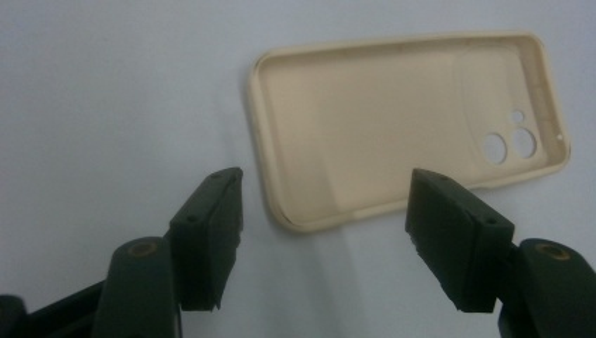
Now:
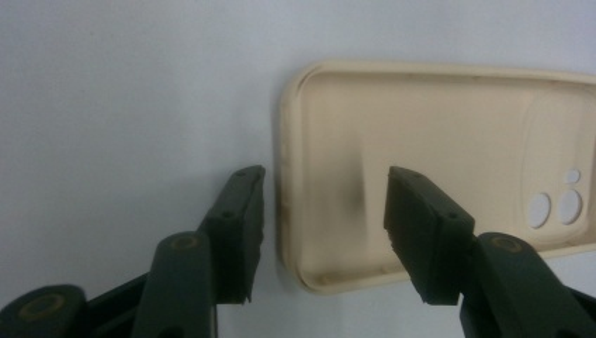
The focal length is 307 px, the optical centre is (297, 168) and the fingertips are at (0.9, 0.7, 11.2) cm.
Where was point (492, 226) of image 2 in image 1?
[454, 168]
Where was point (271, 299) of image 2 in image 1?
[261, 240]
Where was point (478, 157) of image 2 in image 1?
[422, 111]
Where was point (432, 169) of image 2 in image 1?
[384, 129]
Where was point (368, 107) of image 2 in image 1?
[316, 83]
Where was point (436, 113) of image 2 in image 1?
[374, 81]
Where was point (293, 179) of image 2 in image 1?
[267, 144]
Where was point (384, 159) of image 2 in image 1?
[341, 126]
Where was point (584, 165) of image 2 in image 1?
[524, 106]
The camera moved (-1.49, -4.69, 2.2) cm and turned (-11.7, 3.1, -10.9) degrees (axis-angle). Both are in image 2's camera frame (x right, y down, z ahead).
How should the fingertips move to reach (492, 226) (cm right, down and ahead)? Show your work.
Match in image 1: (454, 168)
Lens distortion: small
Corrected for the turn = (454, 168) rotated by (11.7, -3.1, 10.9) degrees = (438, 134)
Parallax in y = 134 - 226 = -92 px
Pixels from centre = 134 - 168 = -34 px
Depth = (focal length * move down - pixels from centre * move ahead) / parallax = (307 * (-4.69) - (-34) * 2.2) / (-92) = (-1439.83 - (-74.8)) / (-92) = -1365.03 / (-92) = 14.8 cm
Right of the camera = (x - centre x) * depth / focal length = (492 - 297) * 14.8 / 307 = 9.4 cm
Down from the camera = (y - centre y) * depth / focal length = (226 - 168) * 14.8 / 307 = 2.8 cm
Offset = (right, down, depth) - fingertips = (9.4, 2.8, 14.8) - (0.9, 0.7, 11.2) = (8.5, 2.1, 3.6) cm
Between the fingers? no
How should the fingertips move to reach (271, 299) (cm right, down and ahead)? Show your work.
Match in image 1: (261, 240)
Lens distortion: small
Corrected for the turn = (261, 240) rotated by (11.7, -3.1, 10.9) degrees = (238, 167)
Parallax in y = 167 - 299 = -132 px
Pixels from centre = 167 - 168 = -1 px
Depth = (focal length * move down - pixels from centre * move ahead) / parallax = (307 * (-4.69) - (-1) * 2.2) / (-132) = (-1439.83 - (-2.2)) / (-132) = -1437.63 / (-132) = 10.9 cm
Right of the camera = (x - centre x) * depth / focal length = (271 - 297) * 10.9 / 307 = -0.9 cm
Down from the camera = (y - centre y) * depth / focal length = (299 - 168) * 10.9 / 307 = 4.7 cm
Offset = (right, down, depth) - fingertips = (-0.9, 4.7, 10.9) - (0.9, 0.7, 11.2) = (-1.8, 4.0, -0.3) cm
Between the fingers? no
